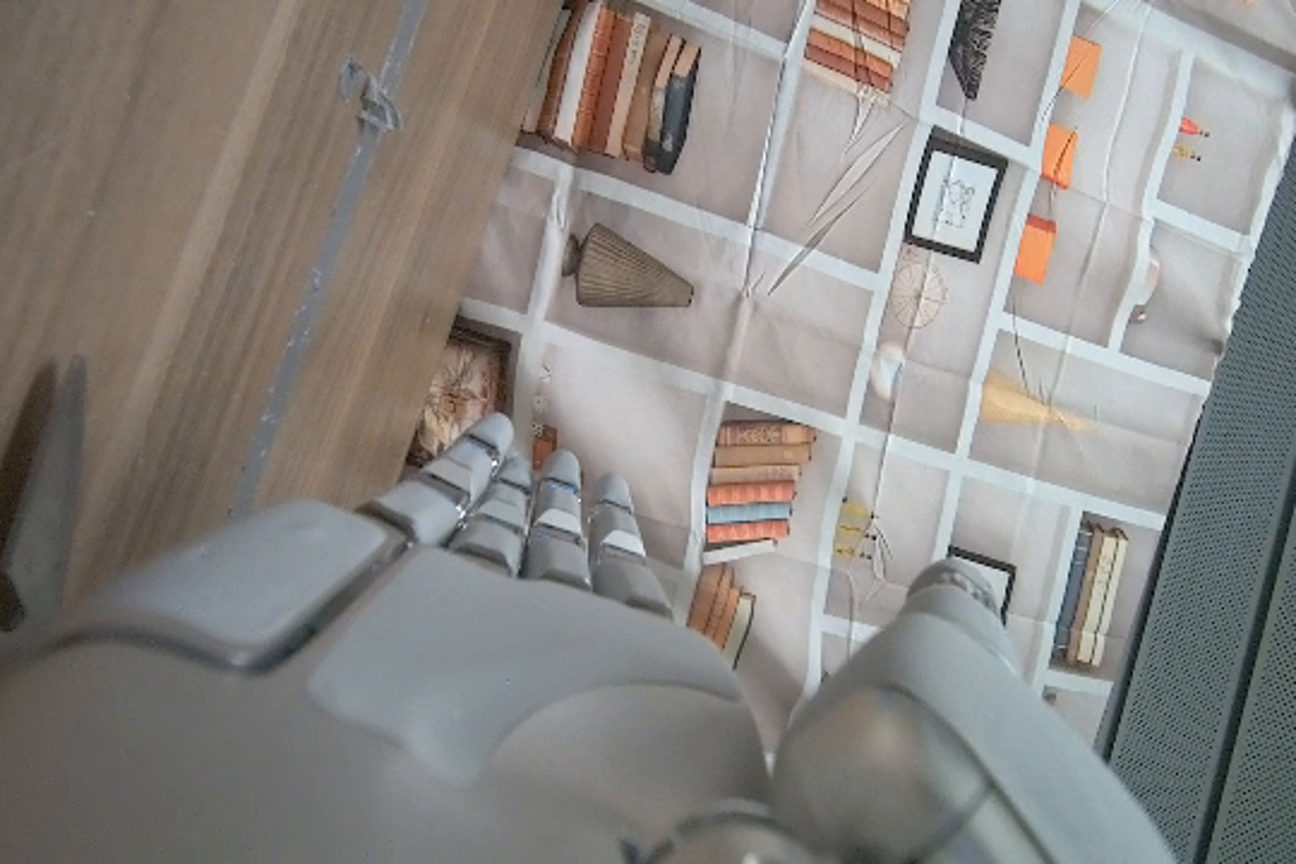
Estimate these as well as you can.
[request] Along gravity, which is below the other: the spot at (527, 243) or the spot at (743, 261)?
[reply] the spot at (527, 243)
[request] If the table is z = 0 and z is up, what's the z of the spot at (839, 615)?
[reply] about 0.493 m
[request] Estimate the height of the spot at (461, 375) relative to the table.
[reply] about 0.022 m
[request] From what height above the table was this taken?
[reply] about 0.133 m
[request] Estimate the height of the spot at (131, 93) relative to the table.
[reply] about 0.000 m
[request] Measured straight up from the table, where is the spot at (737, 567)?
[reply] about 0.355 m
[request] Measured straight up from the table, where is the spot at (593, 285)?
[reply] about 0.117 m
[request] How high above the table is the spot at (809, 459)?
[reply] about 0.400 m
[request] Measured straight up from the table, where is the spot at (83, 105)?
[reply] about 0.000 m
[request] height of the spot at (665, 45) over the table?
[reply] about 0.111 m
